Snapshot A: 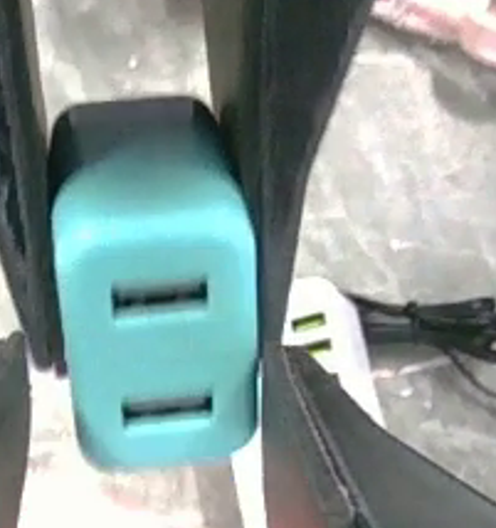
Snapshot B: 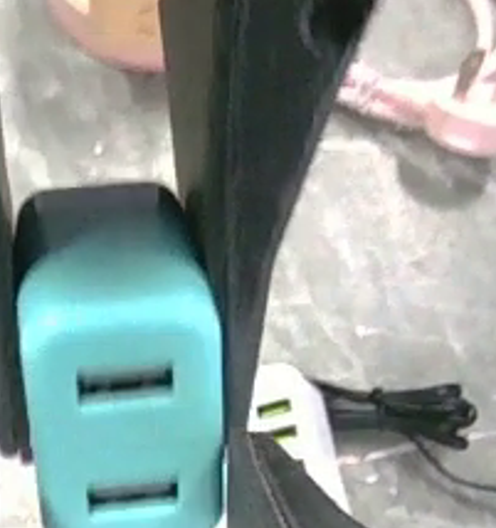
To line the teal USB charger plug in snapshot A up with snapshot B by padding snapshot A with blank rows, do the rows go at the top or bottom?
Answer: Top
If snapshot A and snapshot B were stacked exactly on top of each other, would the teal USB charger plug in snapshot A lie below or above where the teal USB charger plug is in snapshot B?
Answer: Above
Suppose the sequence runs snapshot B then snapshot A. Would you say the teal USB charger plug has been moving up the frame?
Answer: Yes
